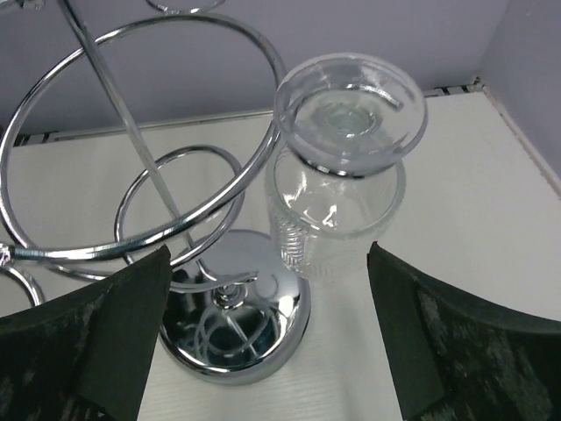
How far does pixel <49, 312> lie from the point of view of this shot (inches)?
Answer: 3.3 in or so.
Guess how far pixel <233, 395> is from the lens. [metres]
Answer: Its depth is about 0.285 m.
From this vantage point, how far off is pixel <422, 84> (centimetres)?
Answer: About 53.3 cm.
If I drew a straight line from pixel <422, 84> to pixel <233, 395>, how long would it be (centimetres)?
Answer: 50.2 cm
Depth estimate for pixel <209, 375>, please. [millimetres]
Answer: About 284 mm from the camera.
